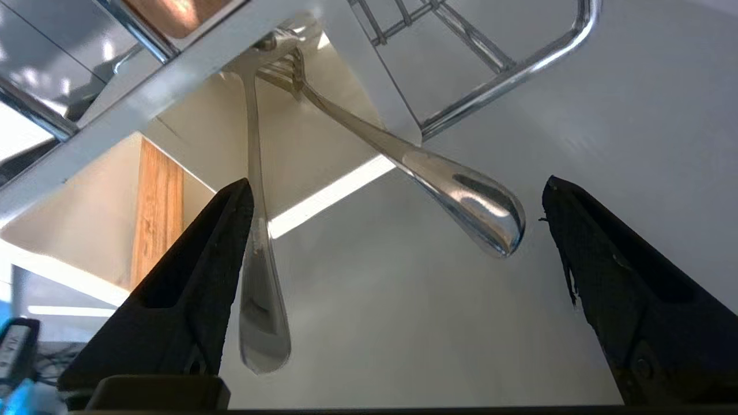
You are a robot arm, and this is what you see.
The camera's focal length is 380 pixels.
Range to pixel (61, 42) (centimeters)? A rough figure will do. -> 58 cm
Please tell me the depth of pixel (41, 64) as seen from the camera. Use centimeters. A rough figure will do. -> 59 cm
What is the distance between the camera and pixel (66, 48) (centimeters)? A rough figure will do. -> 59 cm
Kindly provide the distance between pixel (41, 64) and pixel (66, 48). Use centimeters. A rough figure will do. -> 5 cm
